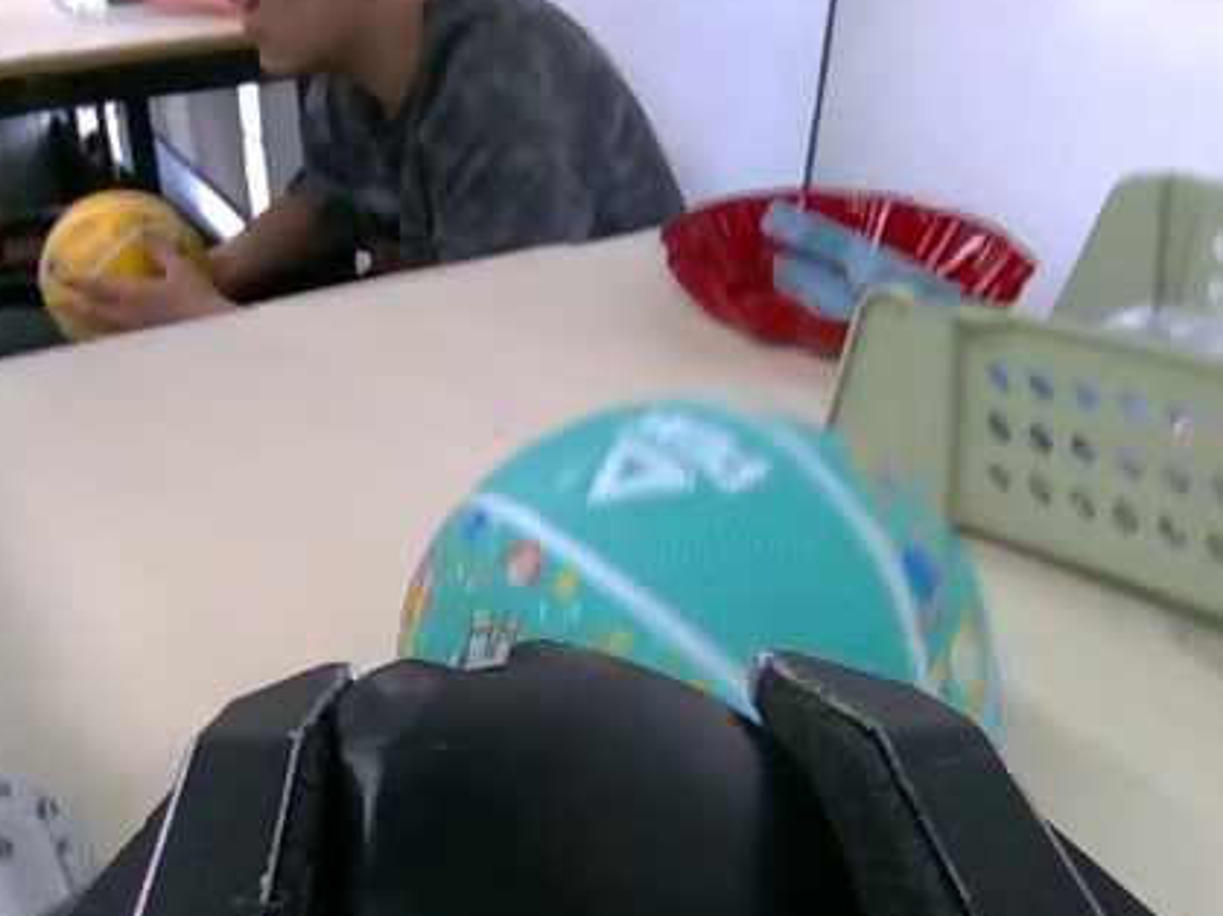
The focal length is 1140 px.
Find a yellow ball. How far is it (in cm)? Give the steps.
Pixel: (91, 240)
Opposite edges: (41, 292), (180, 217)
Apparent size = √((180 - 41)² + (292 - 217)²) = 158 px
Actual size ≈ 17.7 cm
Depth = focal length × actual size / apparent size = 1140 × 17.7 / 158 = 127.7 cm
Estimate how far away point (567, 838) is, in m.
0.072
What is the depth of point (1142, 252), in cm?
65.9
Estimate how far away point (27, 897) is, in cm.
29.2
